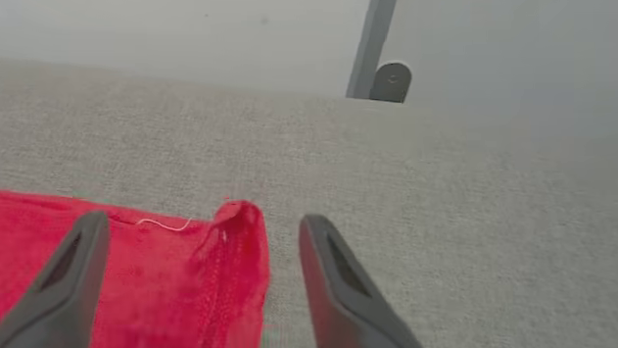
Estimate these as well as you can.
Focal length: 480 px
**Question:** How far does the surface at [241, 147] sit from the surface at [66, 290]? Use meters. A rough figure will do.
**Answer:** 0.19 m

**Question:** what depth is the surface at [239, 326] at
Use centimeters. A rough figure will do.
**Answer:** 17 cm

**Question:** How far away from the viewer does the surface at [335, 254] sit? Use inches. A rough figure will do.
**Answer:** 4 in

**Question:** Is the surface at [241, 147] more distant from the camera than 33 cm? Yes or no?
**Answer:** no

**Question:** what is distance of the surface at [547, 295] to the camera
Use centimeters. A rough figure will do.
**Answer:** 23 cm

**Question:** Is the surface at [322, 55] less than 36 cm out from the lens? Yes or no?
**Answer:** no

